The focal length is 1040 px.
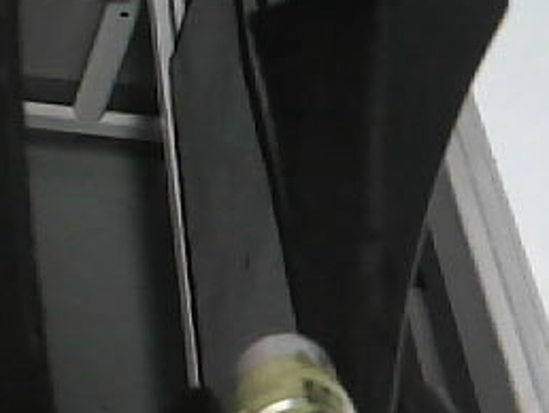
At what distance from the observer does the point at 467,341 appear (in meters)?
0.382

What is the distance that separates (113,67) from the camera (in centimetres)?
131.0

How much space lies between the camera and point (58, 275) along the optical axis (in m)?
1.310

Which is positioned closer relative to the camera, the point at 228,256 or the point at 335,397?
the point at 335,397

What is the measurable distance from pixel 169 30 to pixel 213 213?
277mm

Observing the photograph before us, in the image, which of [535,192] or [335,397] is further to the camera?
[535,192]

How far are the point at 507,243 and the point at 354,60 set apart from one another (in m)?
0.222

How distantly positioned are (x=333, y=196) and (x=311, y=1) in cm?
3.4

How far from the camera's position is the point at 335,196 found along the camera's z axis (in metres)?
0.172

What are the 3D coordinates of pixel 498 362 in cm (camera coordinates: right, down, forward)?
(7.7, 5.4, 35.6)

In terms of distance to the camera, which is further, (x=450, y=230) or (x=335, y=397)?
(x=450, y=230)

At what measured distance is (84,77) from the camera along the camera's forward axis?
132.9 centimetres

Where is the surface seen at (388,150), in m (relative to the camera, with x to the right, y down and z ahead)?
(0.018, -0.009, 0.162)

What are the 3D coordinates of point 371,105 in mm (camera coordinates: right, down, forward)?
(15, -16, 162)

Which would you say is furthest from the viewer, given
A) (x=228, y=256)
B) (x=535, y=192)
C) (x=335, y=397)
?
(x=228, y=256)

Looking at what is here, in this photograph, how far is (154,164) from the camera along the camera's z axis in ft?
4.556

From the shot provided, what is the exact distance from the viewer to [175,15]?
0.985m

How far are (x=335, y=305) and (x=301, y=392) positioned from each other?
0.061 meters

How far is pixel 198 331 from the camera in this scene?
805 millimetres

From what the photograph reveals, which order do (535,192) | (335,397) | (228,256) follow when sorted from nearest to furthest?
(335,397)
(535,192)
(228,256)

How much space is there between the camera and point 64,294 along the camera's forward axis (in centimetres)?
129.6

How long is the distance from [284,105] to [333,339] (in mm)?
46
